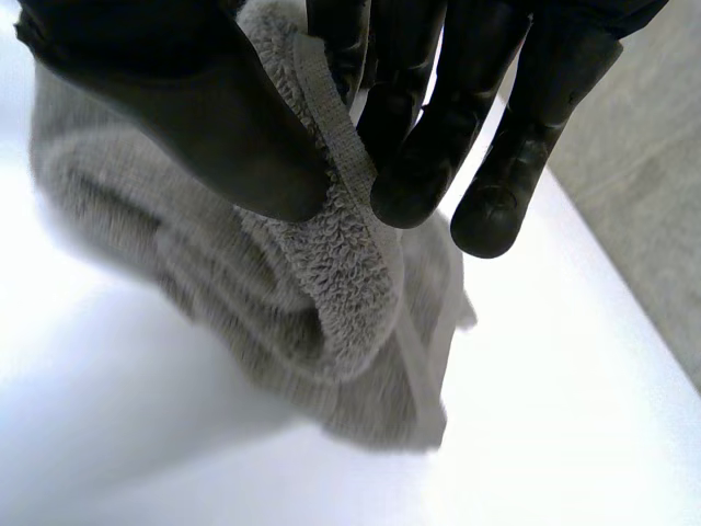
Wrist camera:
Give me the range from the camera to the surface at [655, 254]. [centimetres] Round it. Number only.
60
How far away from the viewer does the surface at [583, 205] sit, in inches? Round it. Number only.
26
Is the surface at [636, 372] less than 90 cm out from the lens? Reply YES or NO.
YES
